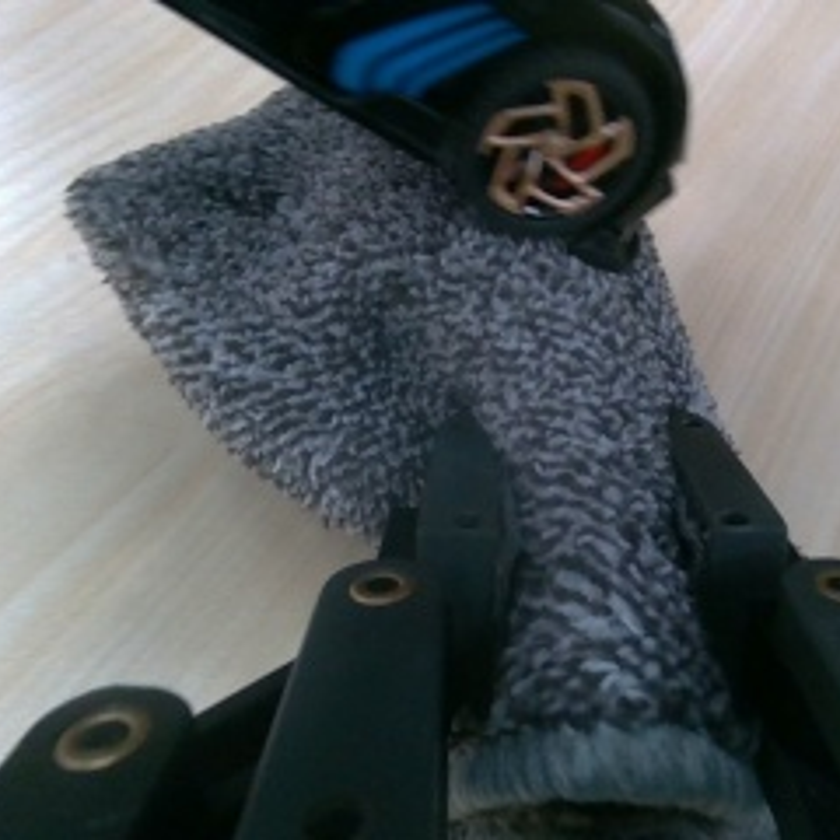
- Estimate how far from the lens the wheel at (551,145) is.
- 7.9 centimetres or so.
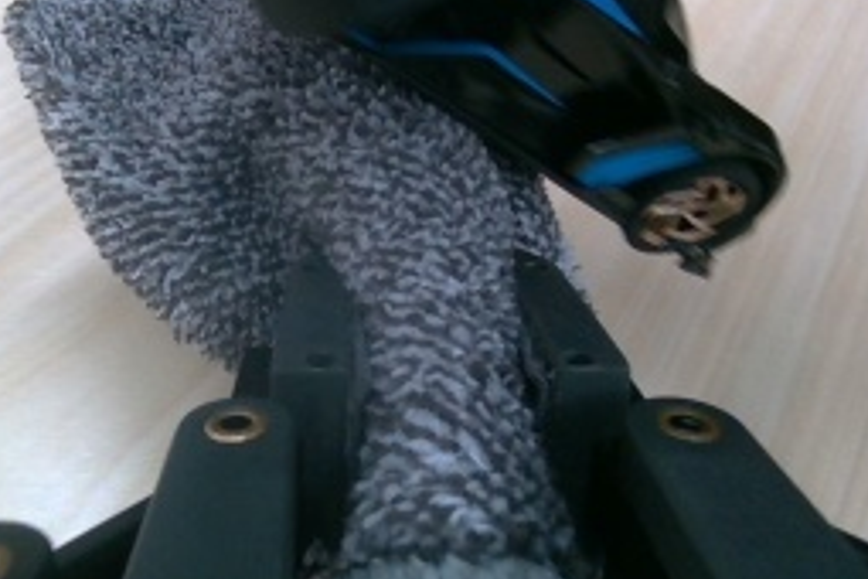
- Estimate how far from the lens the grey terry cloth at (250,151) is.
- 11.5 centimetres or so.
